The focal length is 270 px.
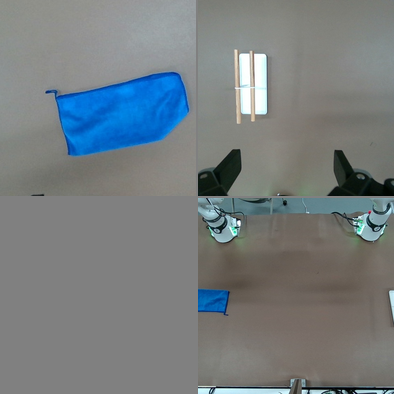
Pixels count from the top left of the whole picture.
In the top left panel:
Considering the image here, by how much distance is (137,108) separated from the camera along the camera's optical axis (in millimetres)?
616

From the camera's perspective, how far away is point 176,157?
61.6cm

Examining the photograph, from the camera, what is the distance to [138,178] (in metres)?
0.641

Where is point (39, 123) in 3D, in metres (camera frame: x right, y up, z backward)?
(-0.133, -0.059, -0.663)

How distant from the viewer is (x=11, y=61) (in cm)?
65.3

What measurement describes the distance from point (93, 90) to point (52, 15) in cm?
18.8

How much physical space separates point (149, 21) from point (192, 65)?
13.8cm

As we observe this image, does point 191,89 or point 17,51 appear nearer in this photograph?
point 191,89

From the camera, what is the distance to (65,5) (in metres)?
0.614

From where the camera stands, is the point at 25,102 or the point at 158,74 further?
the point at 25,102

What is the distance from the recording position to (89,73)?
2.054 ft

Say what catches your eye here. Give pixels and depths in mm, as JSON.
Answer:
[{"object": "towel", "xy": [121, 115], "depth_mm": 626}]

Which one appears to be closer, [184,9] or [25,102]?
[184,9]

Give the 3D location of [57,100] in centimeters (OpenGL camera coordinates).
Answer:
(-9.0, -0.7, -64.5)

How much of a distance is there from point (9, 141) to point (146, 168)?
1.087 ft

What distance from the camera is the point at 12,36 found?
2.115 ft

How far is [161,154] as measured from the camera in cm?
62.3

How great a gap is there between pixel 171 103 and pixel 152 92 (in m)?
0.050
